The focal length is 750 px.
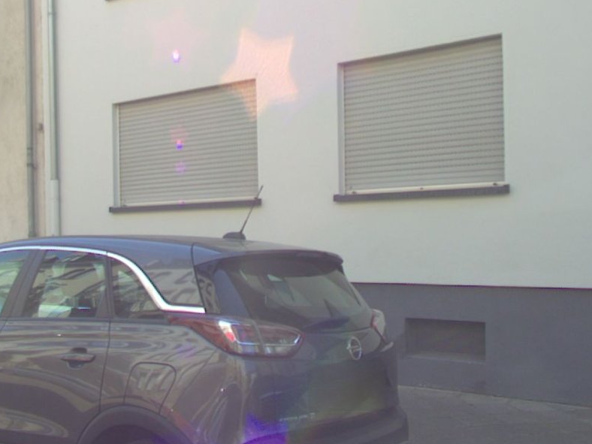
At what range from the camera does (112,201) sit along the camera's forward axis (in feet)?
32.0

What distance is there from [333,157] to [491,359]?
2.50m

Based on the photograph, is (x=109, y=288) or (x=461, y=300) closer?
(x=109, y=288)

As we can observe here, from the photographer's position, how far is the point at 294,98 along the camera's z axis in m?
8.31

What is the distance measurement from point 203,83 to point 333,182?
2105 mm

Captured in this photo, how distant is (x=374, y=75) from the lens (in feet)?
26.2

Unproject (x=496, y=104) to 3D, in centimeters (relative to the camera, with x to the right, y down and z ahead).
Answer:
(182, -105, 735)

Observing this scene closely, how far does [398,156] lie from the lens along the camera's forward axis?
780 cm

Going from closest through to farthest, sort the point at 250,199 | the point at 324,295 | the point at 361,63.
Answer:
1. the point at 324,295
2. the point at 361,63
3. the point at 250,199

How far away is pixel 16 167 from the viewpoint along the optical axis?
35.7ft

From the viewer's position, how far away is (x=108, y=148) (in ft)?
32.2

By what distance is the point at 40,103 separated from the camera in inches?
415

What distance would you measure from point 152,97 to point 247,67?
58.7 inches

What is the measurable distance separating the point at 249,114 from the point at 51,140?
3.31 m

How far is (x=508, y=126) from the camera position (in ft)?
23.9

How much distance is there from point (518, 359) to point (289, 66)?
373cm

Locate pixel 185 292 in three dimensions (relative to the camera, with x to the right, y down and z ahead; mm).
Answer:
(-493, 306, 3302)

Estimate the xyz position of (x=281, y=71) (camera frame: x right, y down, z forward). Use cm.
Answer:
(-18, -161, 839)

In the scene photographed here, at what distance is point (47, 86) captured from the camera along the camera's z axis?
34.4ft

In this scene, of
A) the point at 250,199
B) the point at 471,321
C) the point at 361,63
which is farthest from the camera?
the point at 250,199

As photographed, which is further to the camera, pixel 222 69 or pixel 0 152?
pixel 0 152

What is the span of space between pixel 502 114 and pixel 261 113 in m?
2.60
